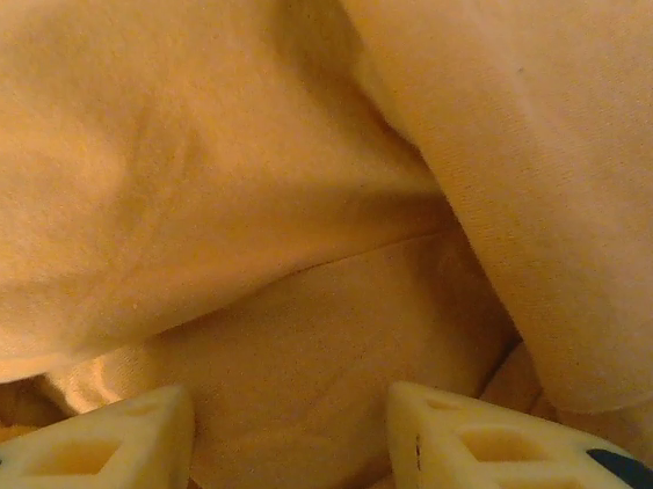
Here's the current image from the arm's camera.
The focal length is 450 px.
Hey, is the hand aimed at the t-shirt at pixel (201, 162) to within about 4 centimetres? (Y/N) N
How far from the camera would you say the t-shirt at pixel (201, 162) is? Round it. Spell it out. Nine centimetres
